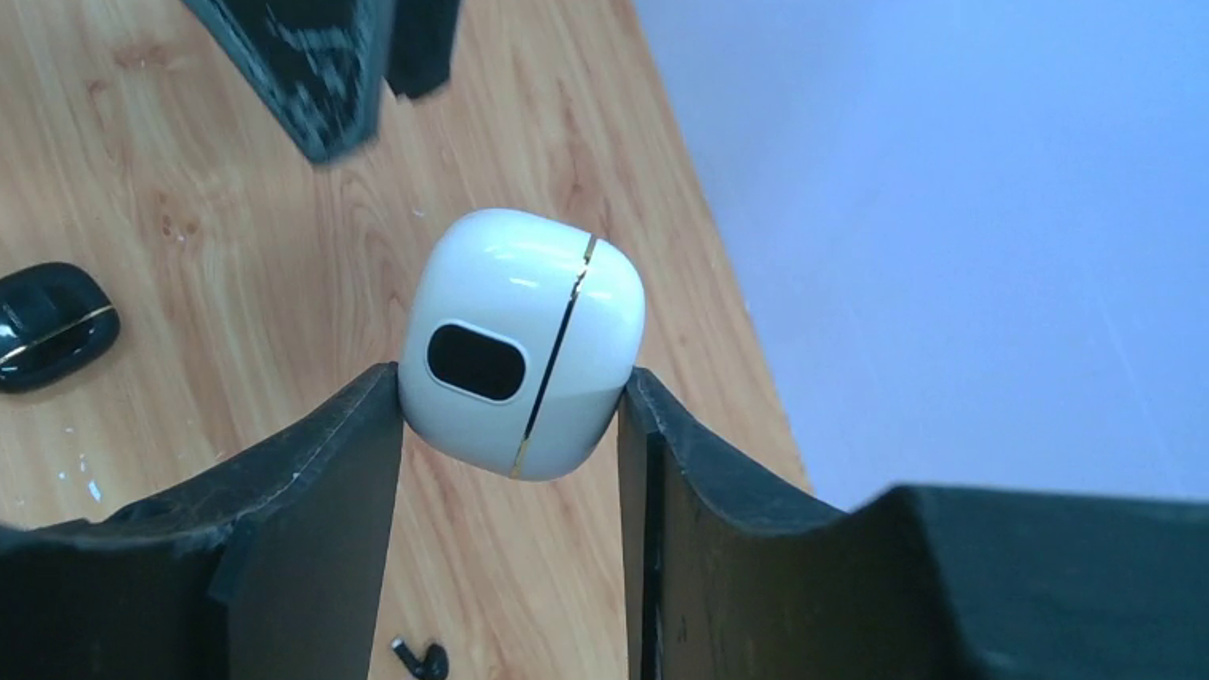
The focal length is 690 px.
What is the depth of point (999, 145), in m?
0.44
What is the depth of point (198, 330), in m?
0.32
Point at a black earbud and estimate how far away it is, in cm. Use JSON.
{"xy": [437, 658], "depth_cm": 33.9}
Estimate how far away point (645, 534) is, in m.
0.09
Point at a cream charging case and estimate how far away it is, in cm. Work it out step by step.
Location: (526, 325)
Edge pixels: (479, 466), (560, 224)
Apparent span = √((560 - 479)² + (466 - 224)²) = 255 px
Physical span ≈ 4.9 cm
Distance = focal length · physical span / apparent span = 690 · 4.9 / 255 = 13.3 cm
